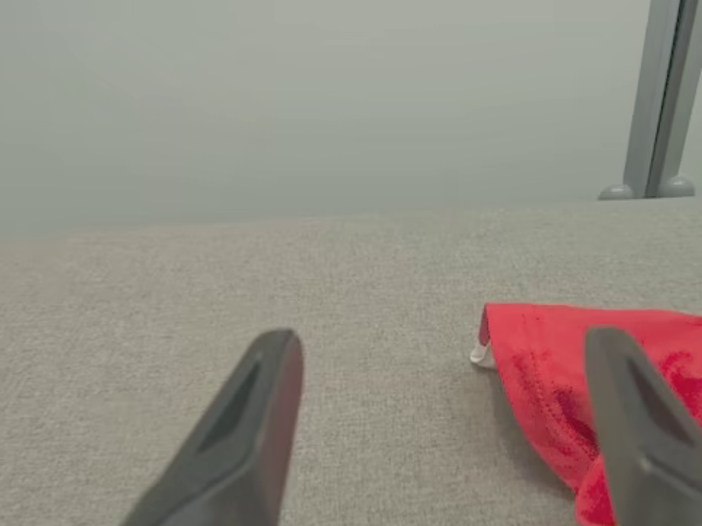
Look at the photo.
Out of the point at (54, 478) and the point at (287, 263), closest to the camera is the point at (54, 478).
Along the camera's viewing axis, the point at (464, 176) is 29.4 inches out.
The nearer to the camera, of the point at (506, 368) and the point at (38, 313), is the point at (506, 368).
The point at (630, 21) is at a depth of 26.1 inches.
The Euclidean distance from the point at (287, 263) to the point at (464, 176) measures 15.3 inches.
As the crow flies, the point at (38, 313) to the point at (506, 368) is 9.9 inches.
